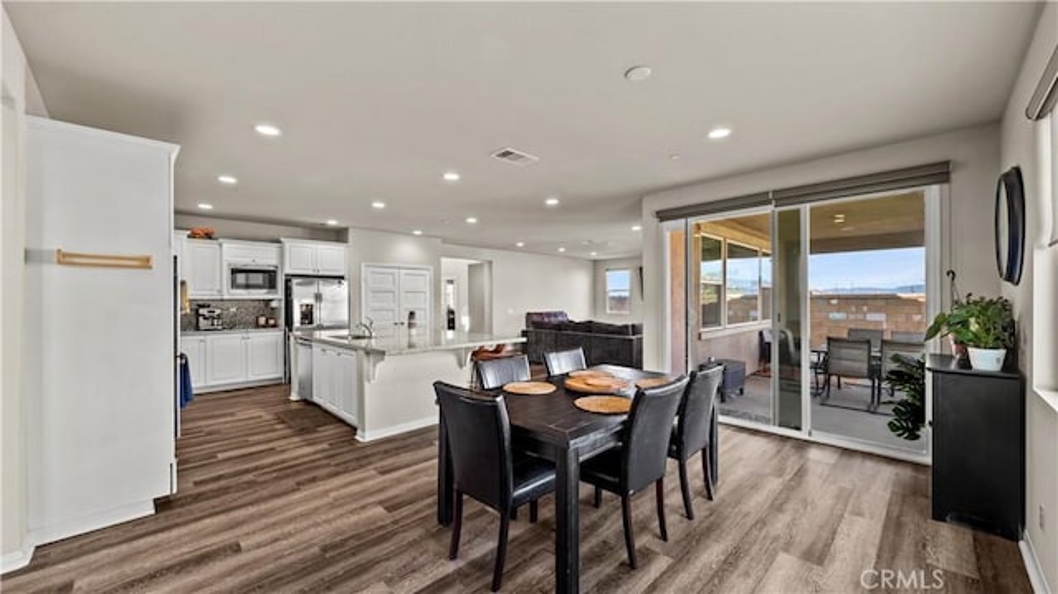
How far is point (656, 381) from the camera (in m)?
3.062
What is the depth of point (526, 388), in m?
2.850
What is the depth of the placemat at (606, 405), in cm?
242.0
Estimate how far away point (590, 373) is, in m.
3.289
